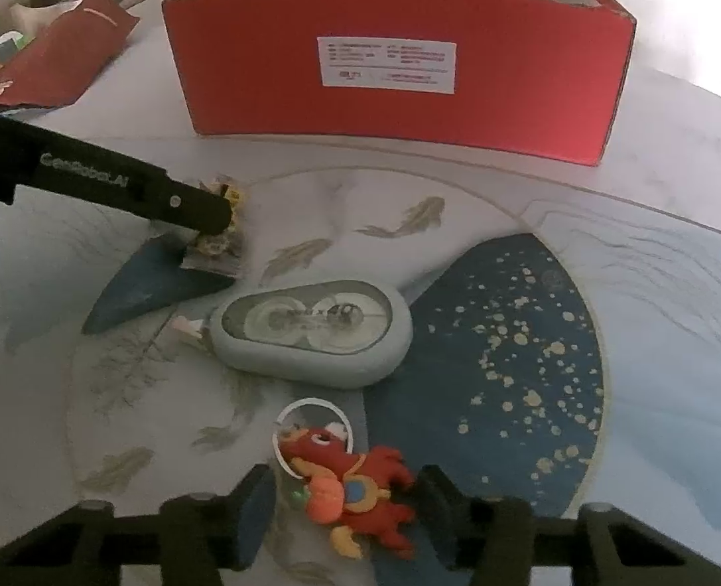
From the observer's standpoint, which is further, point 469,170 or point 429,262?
point 469,170

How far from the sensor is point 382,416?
0.179 m

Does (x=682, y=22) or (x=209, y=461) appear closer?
(x=209, y=461)

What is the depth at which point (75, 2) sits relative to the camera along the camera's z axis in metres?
0.500

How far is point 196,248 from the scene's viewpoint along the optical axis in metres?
0.233

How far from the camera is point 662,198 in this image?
0.876 ft

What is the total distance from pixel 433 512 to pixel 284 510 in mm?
67

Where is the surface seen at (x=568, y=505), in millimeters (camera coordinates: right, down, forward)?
(74, 72, 151)

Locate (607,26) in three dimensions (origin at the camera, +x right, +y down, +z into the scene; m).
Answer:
(0.130, -0.146, 0.212)

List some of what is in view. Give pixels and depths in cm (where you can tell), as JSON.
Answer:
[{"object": "red paper bag", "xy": [60, 54], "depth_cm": 44.9}, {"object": "red cardboard box", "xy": [405, 73], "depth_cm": 26.9}, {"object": "grey oval case", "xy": [312, 332], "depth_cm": 19.0}, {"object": "red dragon toy", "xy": [359, 492], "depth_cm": 13.5}, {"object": "white ring", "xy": [312, 422]}]

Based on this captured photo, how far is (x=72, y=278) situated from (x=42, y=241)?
59mm

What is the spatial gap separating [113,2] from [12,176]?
1.902 ft

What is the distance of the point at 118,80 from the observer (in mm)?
447

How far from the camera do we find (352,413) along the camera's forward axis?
0.181 metres

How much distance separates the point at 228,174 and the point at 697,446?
0.288 metres

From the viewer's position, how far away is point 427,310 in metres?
0.212

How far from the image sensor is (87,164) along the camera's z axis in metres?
0.134

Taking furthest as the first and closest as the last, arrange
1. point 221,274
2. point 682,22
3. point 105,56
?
1. point 682,22
2. point 105,56
3. point 221,274
